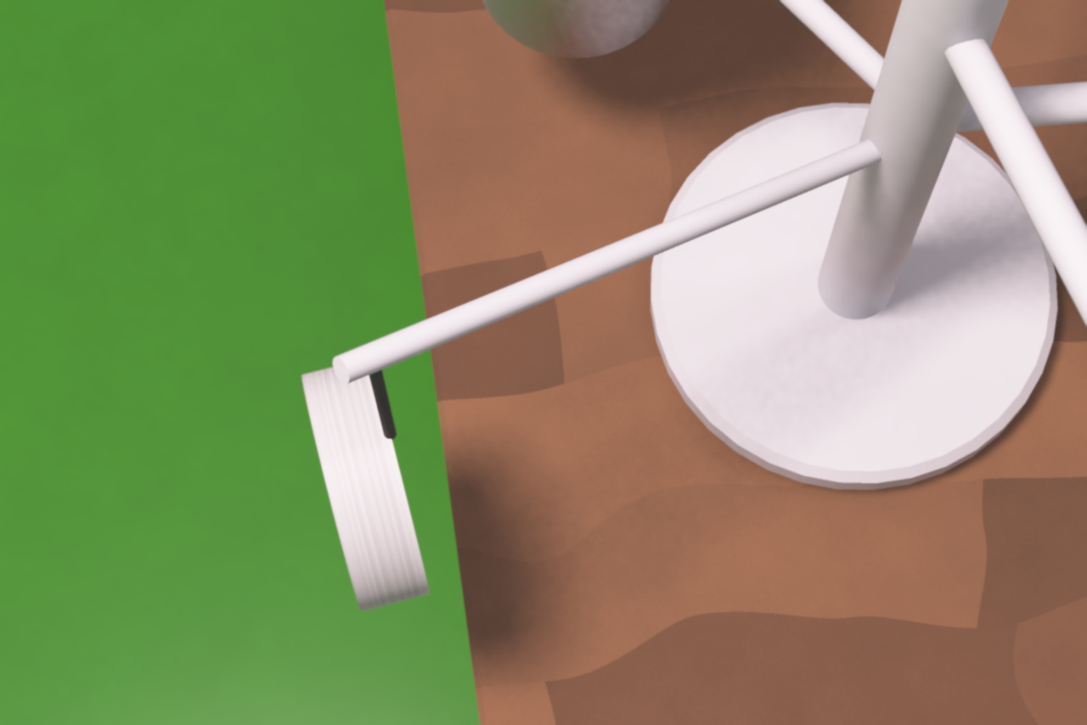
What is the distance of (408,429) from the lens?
151.2cm

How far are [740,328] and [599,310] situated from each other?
4.8 centimetres

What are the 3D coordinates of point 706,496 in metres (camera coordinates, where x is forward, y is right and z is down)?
(0.726, 0.051, 0.042)

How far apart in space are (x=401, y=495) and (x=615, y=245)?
0.282 ft

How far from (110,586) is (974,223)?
870 millimetres

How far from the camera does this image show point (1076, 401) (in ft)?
2.41

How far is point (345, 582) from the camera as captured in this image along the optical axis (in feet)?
4.85

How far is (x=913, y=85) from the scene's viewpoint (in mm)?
571

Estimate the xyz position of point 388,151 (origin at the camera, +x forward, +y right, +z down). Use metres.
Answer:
(1.575, -0.106, -0.145)

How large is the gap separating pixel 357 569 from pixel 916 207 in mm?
188

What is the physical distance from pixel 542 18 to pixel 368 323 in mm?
881

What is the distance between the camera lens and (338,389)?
0.60 m

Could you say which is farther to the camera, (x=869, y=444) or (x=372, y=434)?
(x=869, y=444)

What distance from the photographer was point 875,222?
2.148 feet

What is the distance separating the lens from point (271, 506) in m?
1.50

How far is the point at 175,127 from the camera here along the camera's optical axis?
158.2 centimetres

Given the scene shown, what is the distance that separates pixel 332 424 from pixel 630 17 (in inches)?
6.31

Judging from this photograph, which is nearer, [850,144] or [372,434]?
[372,434]

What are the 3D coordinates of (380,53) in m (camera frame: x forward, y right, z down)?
(1.599, -0.114, -0.215)

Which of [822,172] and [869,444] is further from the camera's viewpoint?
[869,444]

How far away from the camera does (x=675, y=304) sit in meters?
0.73
